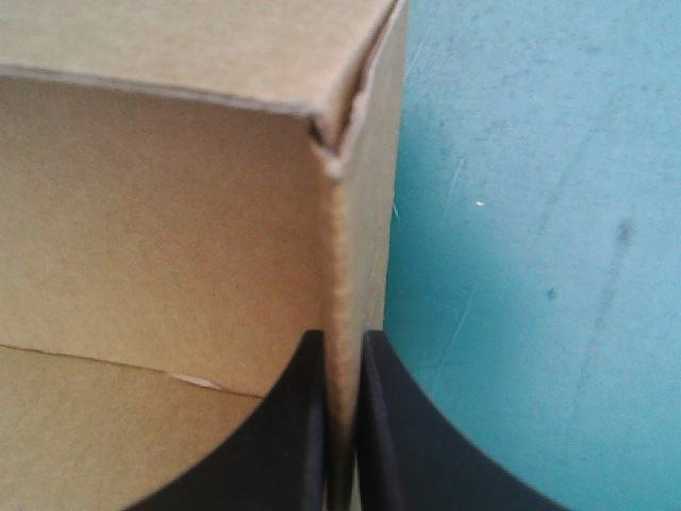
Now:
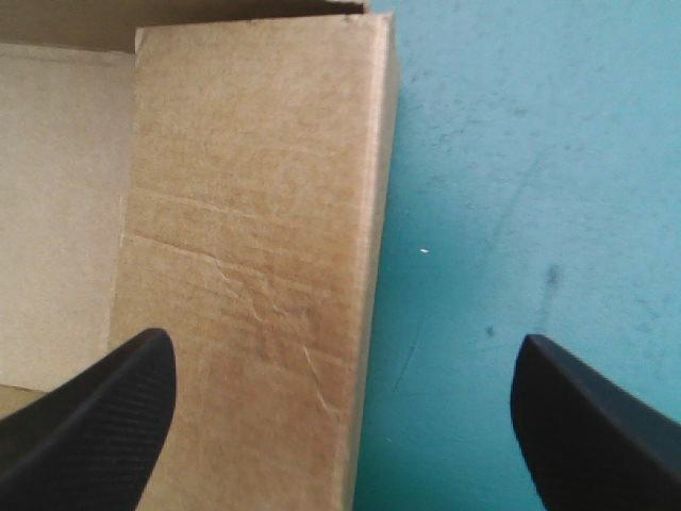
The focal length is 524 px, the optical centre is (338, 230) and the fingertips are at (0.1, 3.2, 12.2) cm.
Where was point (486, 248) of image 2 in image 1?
[549, 200]
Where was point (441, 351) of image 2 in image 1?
[492, 317]
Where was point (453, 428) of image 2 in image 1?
[504, 402]
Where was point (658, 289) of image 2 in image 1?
out of view
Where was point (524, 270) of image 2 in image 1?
[591, 225]
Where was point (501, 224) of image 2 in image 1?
[567, 173]
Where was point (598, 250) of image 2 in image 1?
[677, 202]
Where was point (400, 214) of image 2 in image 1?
[456, 166]
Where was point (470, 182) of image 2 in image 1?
[534, 127]
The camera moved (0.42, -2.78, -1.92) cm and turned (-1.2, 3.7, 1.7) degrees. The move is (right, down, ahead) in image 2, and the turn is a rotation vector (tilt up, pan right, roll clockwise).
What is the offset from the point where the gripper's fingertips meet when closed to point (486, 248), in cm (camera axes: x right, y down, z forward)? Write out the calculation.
Same point in image 1: (549, 200)
Lens distortion: small
Without the rotation = (549, 200) rotated by (1.2, -3.7, -1.7) degrees = (510, 184)
Parallax in y = 184 - 248 = -64 px
Pixels from centre = 184 - 230 = -46 px
Depth = (focal length * move down - pixels from centre * move ahead) / parallax = (524 * (-2.78) - (-46) * (-1.92)) / (-64) = (-1456.72 - 88.32) / (-64) = -1545.04 / (-64) = 24.1 cm
Right of the camera = (x - centre x) * depth / focal length = (486 - 338) * 24.1 / 524 = 6.8 cm
Down from the camera = (y - centre y) * depth / focal length = (248 - 230) * 24.1 / 524 = 0.8 cm
From the fingertips = (right, down, depth) - fingertips = (6.8, 0.8, 24.1) - (0.1, 3.2, 12.2) = (6.7, -2.4, 11.9) cm
Is that point where the fingertips would close? no
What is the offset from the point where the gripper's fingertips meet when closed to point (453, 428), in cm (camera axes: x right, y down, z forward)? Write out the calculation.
Same point in image 1: (504, 402)
Lens distortion: small
Without the rotation = (504, 402) rotated by (1.2, -3.7, -1.7) degrees = (471, 383)
Parallax in y = 383 - 428 = -45 px
Pixels from centre = 383 - 230 = 153 px
Depth = (focal length * move down - pixels from centre * move ahead) / parallax = (524 * (-2.78) - 153 * (-1.92)) / (-45) = (-1456.72 - (-293.76)) / (-45) = -1162.96 / (-45) = 25.8 cm
Right of the camera = (x - centre x) * depth / focal length = (453 - 338) * 25.8 / 524 = 5.7 cm
Down from the camera = (y - centre y) * depth / focal length = (428 - 230) * 25.8 / 524 = 9.7 cm
From the fingertips = (right, down, depth) - fingertips = (5.7, 9.7, 25.8) - (0.1, 3.2, 12.2) = (5.6, 6.5, 13.6) cm
Is that point where the fingertips would close? no
